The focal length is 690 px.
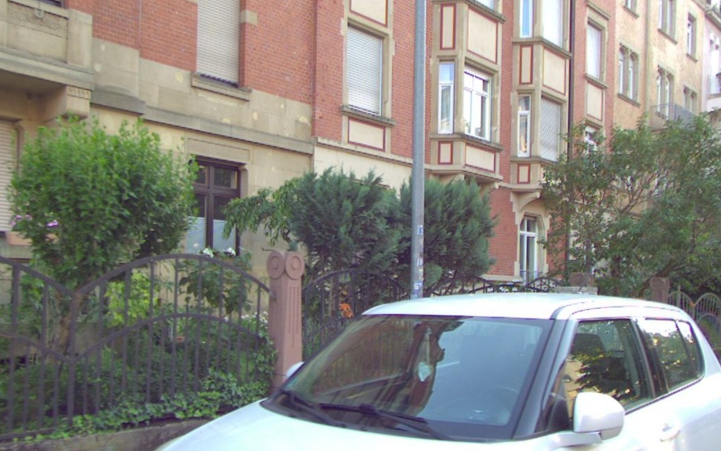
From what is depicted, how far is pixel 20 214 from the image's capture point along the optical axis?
4777 millimetres

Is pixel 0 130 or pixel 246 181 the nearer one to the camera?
pixel 0 130

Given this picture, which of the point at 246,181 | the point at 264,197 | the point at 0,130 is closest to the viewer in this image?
the point at 0,130

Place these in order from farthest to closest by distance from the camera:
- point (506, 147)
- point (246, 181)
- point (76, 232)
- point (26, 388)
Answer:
point (506, 147) → point (246, 181) → point (76, 232) → point (26, 388)

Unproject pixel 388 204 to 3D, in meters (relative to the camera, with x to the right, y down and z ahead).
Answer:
(0.29, -0.22, 7.71)

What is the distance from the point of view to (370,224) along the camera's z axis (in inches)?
296

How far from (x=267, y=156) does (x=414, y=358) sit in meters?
10.6

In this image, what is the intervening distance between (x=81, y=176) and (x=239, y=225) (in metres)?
7.19

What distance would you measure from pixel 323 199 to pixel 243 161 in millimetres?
6951

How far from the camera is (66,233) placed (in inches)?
202

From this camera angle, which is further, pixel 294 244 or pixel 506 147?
pixel 506 147

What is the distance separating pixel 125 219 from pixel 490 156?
15.8 m

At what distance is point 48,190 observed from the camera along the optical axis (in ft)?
16.7

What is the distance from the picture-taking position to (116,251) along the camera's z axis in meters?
5.20

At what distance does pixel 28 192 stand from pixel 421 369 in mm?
3101

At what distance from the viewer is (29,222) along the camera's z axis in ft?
15.9

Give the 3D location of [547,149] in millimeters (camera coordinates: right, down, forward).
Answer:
(5770, -2230, 23054)

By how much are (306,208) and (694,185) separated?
36.0 feet

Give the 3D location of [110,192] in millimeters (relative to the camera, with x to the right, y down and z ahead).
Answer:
(-1894, -248, 5077)

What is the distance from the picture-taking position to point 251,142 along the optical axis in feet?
46.1

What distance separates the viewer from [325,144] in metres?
15.6

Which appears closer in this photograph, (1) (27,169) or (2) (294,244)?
(1) (27,169)

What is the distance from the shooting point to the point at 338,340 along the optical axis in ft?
11.7
